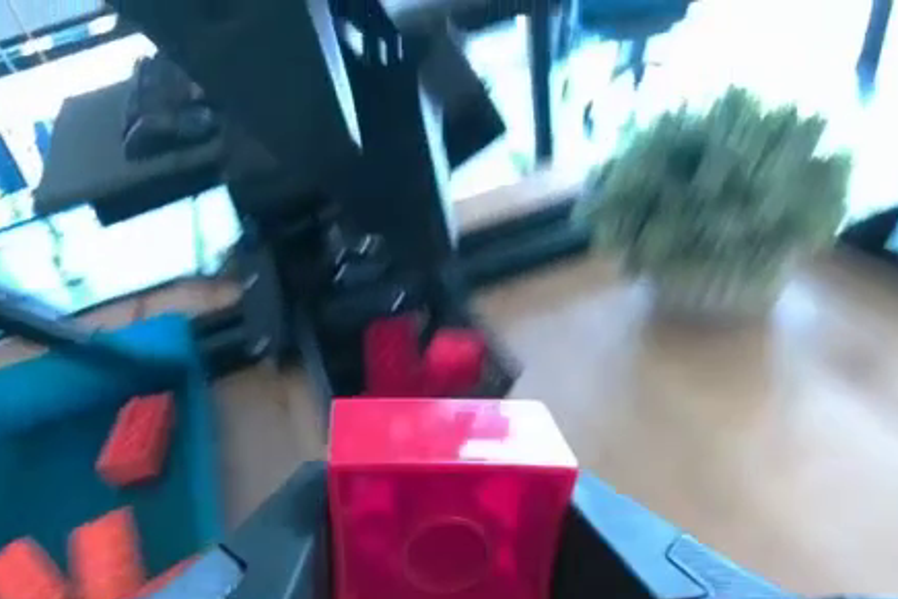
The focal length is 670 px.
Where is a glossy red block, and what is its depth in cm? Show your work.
Pixel: (450, 466)
Edges: (332, 526), (559, 526)
Size in pixels = 559 − 332 = 227 px
Real size ≈ 2.9 cm
Depth = focal length × real size / size in pixels = 670 × 2.9 / 227 = 8.6 cm
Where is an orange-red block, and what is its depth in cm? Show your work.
Pixel: (134, 451)
Edges: (119, 484), (162, 393)
Size in pixels = √((162 − 119)² + (484 − 393)²) = 101 px
Real size ≈ 7.1 cm
Depth = focal length × real size / size in pixels = 670 × 7.1 / 101 = 47.1 cm
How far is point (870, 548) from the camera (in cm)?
30.6
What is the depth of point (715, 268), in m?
0.387
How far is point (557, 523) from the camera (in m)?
0.086
